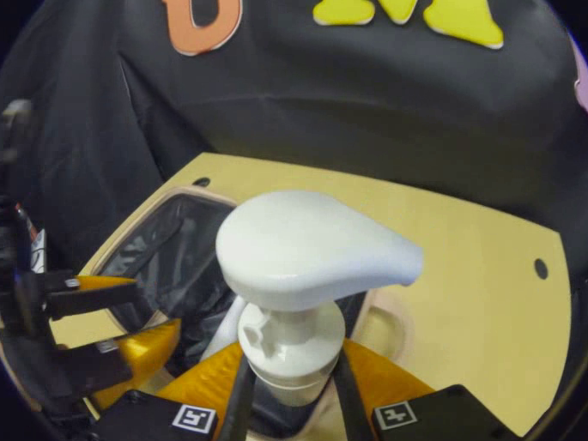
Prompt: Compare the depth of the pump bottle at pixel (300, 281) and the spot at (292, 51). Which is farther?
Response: spot at (292, 51)

